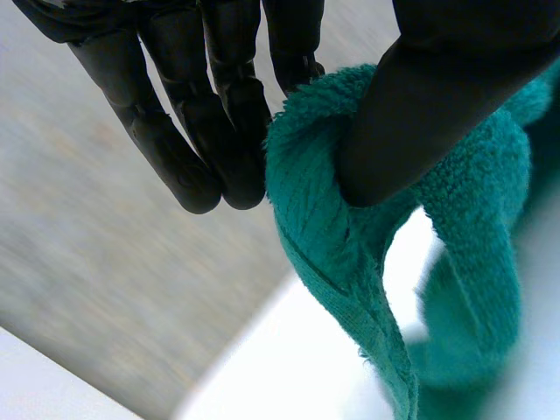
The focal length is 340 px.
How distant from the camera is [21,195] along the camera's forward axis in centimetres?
52.9

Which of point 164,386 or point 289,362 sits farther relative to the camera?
point 164,386

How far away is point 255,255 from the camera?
2.117 feet

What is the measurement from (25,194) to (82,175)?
0.285 feet

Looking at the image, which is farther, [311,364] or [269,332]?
[269,332]

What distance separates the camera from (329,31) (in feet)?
2.115

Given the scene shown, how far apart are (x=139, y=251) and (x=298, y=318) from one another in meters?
0.296

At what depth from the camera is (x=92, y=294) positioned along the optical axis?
57.6 centimetres

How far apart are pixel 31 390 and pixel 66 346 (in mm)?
92

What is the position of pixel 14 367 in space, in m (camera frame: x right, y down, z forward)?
(-0.395, 0.229, 0.506)

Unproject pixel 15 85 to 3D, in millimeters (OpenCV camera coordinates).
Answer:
(-396, -190, 508)

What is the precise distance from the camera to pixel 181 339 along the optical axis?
625mm

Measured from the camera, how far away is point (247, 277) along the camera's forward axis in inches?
25.40

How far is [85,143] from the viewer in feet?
1.785

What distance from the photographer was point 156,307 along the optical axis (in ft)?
1.994

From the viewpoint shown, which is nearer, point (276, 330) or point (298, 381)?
point (298, 381)

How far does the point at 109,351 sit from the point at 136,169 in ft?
1.051

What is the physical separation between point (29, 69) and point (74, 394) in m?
0.505

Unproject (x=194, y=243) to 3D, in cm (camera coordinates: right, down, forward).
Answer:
(-15.3, 5.5, 61.3)

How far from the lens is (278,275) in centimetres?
65.9

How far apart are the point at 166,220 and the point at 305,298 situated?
0.273 meters
